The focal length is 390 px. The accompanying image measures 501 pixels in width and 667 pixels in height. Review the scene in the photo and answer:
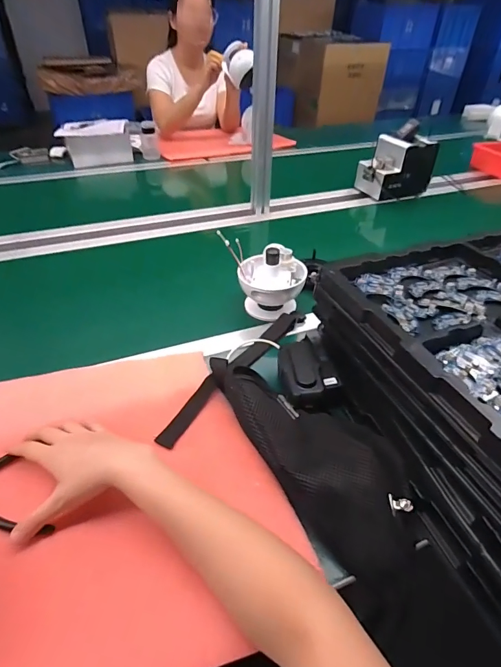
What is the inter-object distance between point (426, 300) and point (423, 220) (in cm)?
83.8

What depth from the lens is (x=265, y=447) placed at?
0.431 metres

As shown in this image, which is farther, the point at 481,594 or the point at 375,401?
the point at 375,401

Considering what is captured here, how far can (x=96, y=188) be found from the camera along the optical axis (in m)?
1.320

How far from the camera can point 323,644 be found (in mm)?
269

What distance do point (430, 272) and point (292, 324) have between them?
222 millimetres

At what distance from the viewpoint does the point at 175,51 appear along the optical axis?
1.505 m

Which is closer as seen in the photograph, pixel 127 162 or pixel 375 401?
pixel 375 401

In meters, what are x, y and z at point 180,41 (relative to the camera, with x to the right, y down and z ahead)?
(-0.263, -1.106, 1.476)

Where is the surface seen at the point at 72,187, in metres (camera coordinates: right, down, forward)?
(-0.590, -0.485, 1.297)

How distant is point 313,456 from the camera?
0.433 m

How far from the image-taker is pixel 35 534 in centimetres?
38.2

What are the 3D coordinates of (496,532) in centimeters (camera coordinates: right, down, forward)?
(21.5, 17.4, 34.0)

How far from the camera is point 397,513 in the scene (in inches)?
15.35

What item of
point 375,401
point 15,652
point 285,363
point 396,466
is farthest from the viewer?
point 285,363

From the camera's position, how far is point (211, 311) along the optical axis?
1144 mm

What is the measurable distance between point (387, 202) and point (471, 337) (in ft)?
2.646

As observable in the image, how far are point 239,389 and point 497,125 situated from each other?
1.839m

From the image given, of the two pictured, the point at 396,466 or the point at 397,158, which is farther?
the point at 397,158

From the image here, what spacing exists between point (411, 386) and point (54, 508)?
0.383 metres

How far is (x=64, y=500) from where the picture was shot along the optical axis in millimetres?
382

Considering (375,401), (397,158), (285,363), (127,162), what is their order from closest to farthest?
(375,401) → (285,363) → (397,158) → (127,162)

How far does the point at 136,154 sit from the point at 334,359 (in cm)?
116.7
